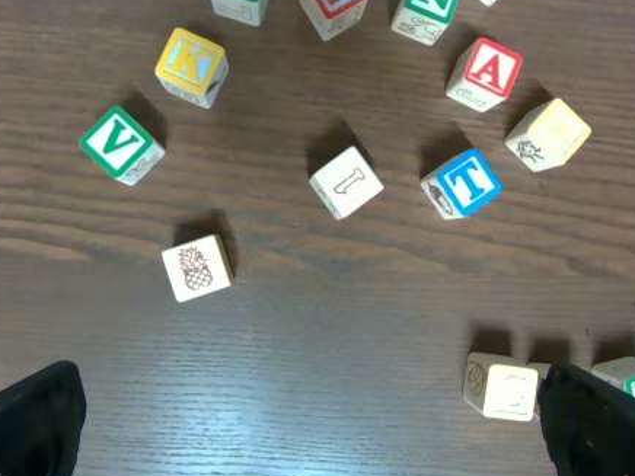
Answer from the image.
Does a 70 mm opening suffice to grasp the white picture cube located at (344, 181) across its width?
yes
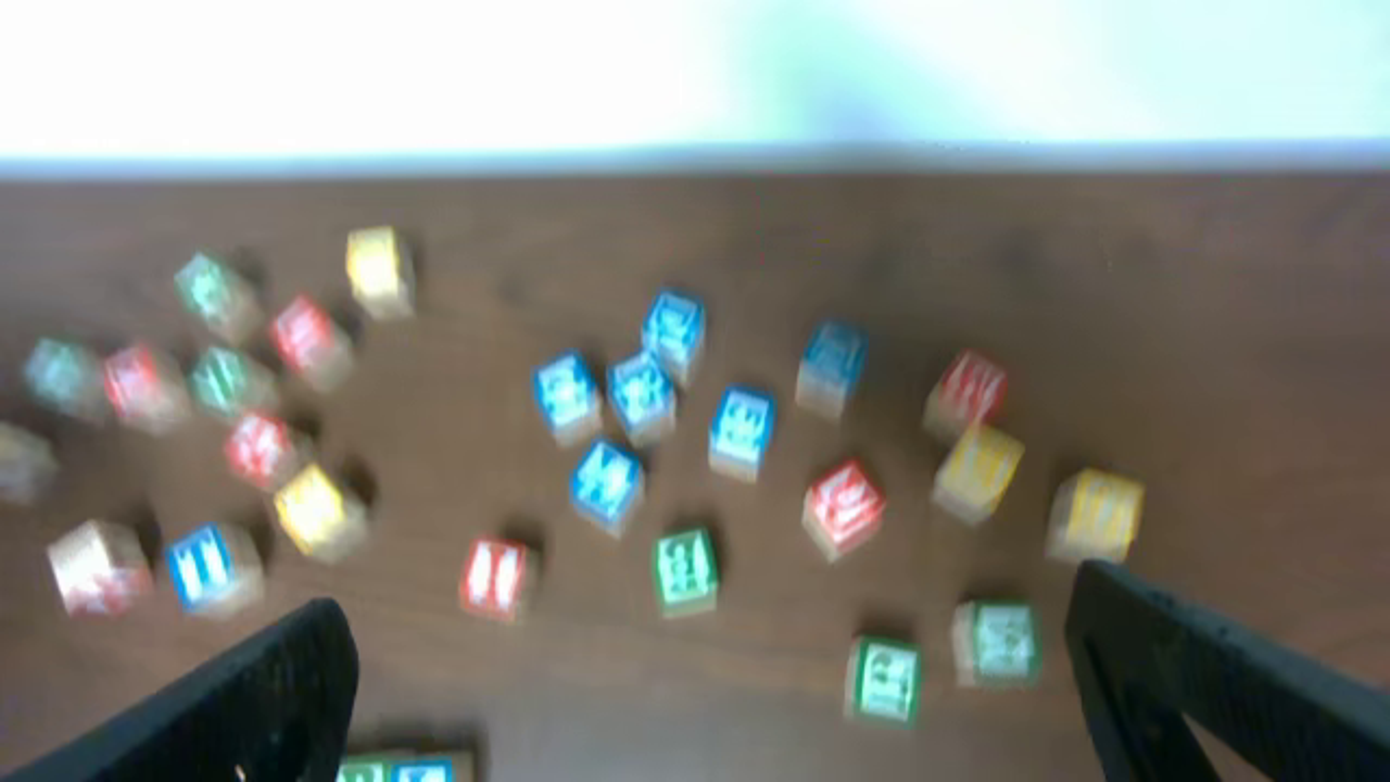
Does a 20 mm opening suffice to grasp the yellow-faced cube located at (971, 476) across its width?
no
